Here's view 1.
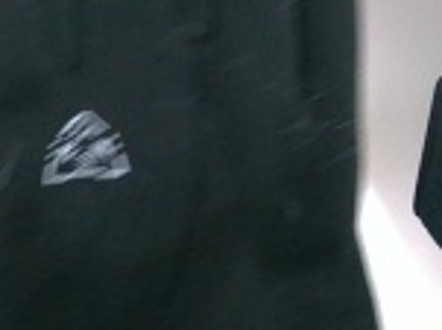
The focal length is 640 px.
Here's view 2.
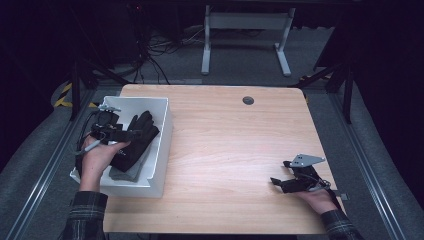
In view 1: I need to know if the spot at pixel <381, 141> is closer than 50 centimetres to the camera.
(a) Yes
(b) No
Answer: (a)
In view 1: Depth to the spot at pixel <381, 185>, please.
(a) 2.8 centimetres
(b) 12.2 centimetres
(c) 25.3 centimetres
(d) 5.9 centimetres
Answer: (c)
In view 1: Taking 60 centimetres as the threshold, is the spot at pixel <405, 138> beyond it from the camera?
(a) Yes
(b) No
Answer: (b)
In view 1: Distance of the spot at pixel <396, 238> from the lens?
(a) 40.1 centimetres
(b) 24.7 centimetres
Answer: (b)
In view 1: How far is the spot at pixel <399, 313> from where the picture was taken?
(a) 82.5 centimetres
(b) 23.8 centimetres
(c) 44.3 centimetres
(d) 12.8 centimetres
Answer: (b)
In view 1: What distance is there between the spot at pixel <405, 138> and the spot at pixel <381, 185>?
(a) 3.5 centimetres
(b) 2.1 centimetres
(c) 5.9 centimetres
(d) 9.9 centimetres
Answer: (b)
